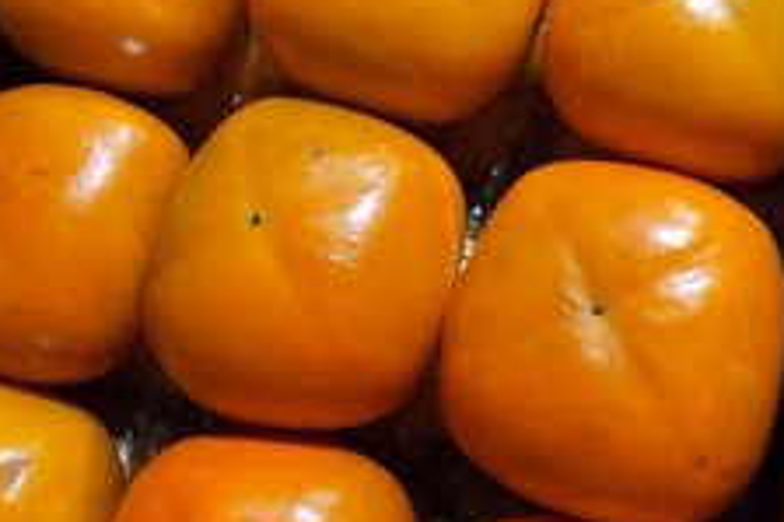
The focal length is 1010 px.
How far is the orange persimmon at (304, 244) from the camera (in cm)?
26.3
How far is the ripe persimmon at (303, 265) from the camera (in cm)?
26.3
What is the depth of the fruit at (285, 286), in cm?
26.3
